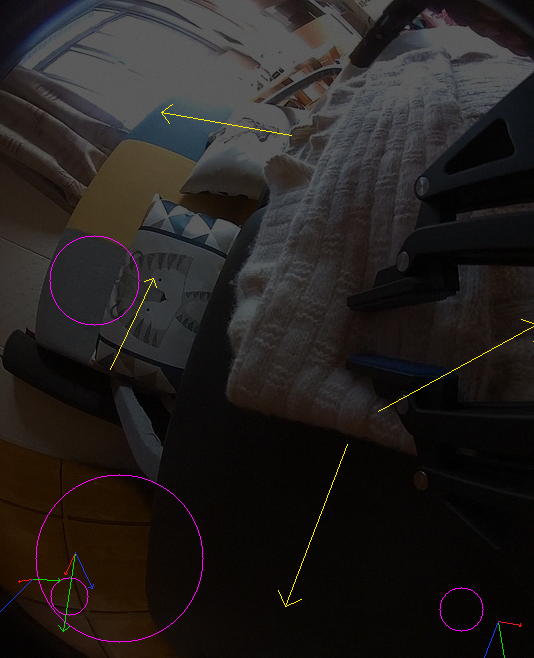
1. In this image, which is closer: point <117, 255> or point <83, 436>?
point <117, 255>
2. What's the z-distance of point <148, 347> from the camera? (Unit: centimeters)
57.3 cm
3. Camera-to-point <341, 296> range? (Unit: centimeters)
12.7 cm
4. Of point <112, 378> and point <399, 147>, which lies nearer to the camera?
point <399, 147>
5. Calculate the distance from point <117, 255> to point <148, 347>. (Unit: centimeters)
31.0 cm
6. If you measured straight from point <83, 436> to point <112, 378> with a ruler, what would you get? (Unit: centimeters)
49.0 cm
